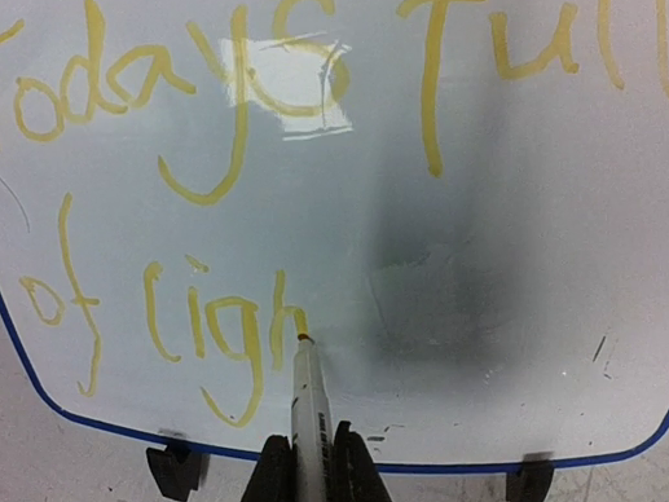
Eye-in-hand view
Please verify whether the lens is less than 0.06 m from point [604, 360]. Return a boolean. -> False
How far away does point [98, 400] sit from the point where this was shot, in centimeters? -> 17.8 cm.
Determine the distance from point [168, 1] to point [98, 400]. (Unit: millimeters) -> 169 mm.
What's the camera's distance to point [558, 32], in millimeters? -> 93 mm.
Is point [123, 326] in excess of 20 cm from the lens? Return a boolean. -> False
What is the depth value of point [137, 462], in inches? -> 8.0 in.
